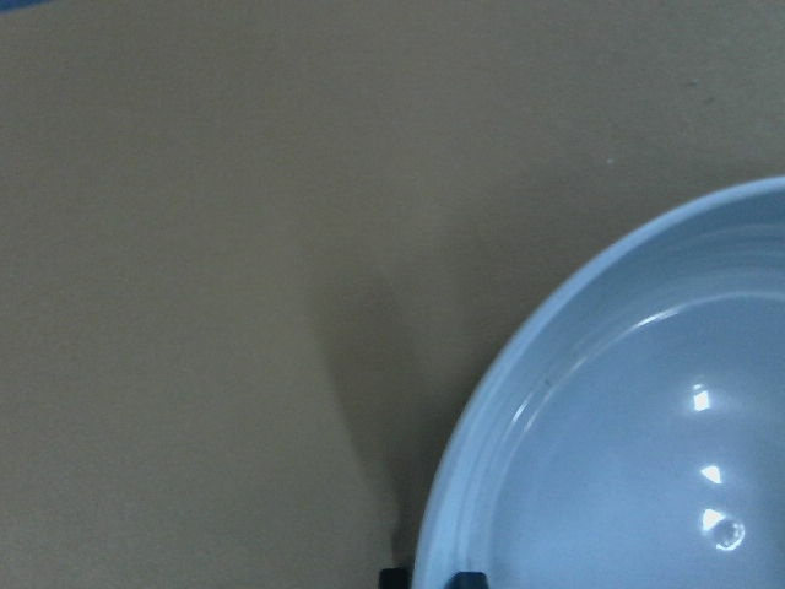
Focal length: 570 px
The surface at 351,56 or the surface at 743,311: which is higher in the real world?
The surface at 743,311 is higher.

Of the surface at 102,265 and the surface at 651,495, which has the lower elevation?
It's the surface at 102,265.

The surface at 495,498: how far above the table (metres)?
It's 0.020 meters up.

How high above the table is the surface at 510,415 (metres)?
It's 0.020 meters up.

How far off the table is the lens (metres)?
The camera is at 0.167 meters.

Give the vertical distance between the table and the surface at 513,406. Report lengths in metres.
It's 0.020 meters up.

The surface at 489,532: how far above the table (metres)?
It's 0.022 meters up.

